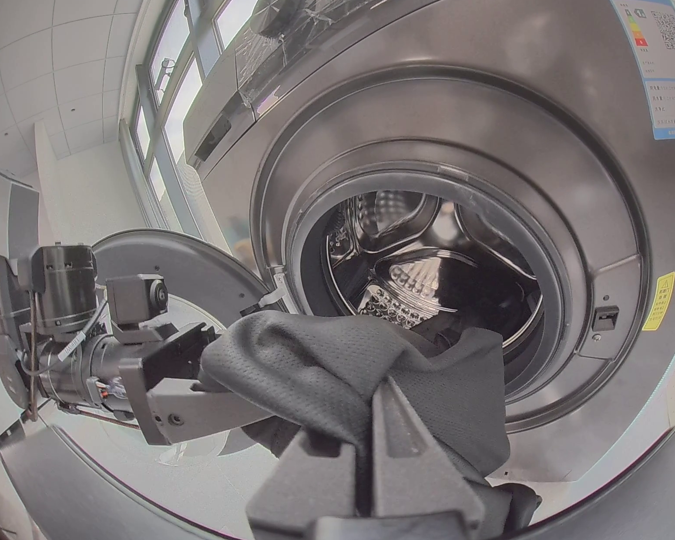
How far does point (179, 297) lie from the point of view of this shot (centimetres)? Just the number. 29
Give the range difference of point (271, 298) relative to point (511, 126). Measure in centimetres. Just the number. 25
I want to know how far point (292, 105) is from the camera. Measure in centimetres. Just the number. 17
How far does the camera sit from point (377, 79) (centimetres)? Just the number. 13
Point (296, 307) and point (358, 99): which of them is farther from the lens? point (296, 307)
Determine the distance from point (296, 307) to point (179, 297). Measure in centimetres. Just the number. 18
